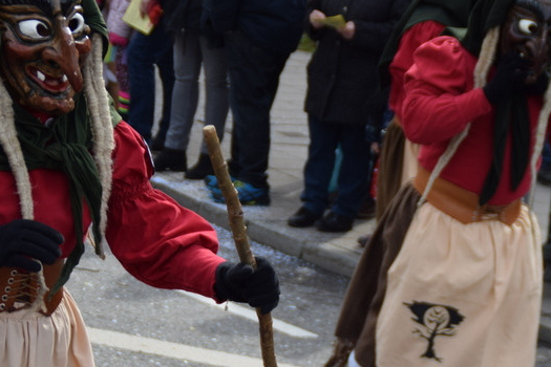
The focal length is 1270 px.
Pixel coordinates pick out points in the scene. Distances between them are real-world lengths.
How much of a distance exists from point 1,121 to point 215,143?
525 mm

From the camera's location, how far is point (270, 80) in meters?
7.97

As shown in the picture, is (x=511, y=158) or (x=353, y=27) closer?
(x=511, y=158)

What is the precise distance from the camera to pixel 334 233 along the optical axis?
7.64 metres

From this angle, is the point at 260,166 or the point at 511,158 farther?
the point at 260,166

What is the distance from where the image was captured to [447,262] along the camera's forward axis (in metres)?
4.35

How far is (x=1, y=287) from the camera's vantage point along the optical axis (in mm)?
2835

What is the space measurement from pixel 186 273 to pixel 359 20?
458 cm

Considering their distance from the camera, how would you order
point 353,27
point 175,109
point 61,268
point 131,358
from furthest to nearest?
point 175,109, point 353,27, point 131,358, point 61,268

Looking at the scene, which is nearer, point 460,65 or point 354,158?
point 460,65

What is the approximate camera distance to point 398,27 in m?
5.35

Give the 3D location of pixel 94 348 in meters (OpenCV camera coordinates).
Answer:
(-0.78, 0.71, 5.42)

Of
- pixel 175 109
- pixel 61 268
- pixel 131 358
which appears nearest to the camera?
pixel 61 268

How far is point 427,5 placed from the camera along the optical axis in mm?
5182

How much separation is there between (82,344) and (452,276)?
1.74 meters

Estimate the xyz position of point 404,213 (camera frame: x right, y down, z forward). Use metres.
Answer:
(0.47, 0.11, 4.58)

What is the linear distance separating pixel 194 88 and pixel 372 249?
13.0ft

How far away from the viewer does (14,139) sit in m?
2.78

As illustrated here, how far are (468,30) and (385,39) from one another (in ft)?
9.24

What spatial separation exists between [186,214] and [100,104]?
0.35 meters

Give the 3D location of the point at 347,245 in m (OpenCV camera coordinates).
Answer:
(0.42, 0.37, 7.40)

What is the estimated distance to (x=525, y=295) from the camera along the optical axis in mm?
4371

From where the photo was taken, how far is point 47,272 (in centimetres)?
291
